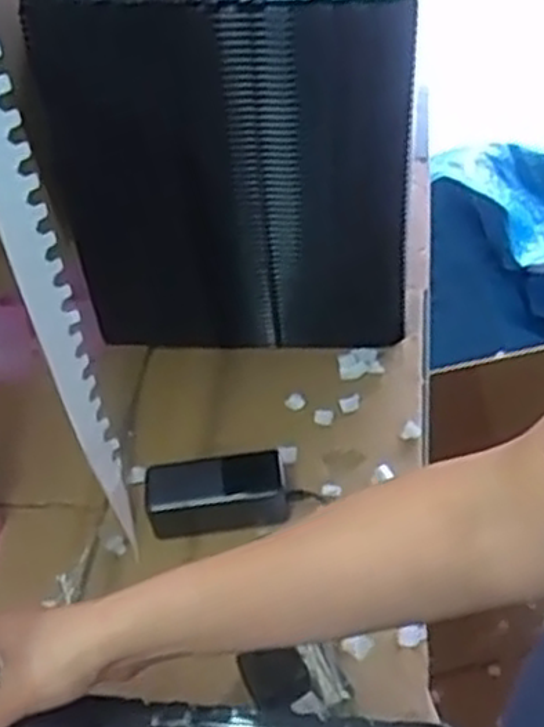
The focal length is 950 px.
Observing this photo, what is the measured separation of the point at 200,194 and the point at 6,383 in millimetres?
296

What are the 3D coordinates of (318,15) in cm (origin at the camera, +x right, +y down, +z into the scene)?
(3.7, -27.9, 75.9)

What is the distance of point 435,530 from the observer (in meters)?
0.503

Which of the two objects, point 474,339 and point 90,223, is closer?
point 90,223

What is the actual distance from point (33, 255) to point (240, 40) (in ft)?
1.076

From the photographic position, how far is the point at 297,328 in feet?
3.273

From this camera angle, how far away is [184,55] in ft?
2.585

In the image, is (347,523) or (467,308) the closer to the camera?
(347,523)

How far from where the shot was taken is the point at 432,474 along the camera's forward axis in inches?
20.17

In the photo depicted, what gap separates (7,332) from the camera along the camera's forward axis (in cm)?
100.1

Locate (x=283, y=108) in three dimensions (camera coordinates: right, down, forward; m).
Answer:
(0.010, -0.224, 0.831)

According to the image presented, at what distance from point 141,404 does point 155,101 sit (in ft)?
1.023

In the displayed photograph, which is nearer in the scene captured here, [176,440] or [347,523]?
[347,523]

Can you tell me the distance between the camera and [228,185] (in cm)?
90.8

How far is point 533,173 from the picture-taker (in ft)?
5.865

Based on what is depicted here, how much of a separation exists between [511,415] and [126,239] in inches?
25.44

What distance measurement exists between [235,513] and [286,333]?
22.4cm

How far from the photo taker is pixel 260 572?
52.7cm

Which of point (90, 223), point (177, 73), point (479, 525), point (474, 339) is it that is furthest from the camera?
point (474, 339)

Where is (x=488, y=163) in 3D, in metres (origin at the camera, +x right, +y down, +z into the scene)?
(0.406, -0.375, 1.781)

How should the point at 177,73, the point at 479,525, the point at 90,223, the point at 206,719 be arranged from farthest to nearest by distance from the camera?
the point at 90,223 > the point at 177,73 > the point at 206,719 > the point at 479,525

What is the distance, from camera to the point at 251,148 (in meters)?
0.868

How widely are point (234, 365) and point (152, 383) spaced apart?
3.48 inches
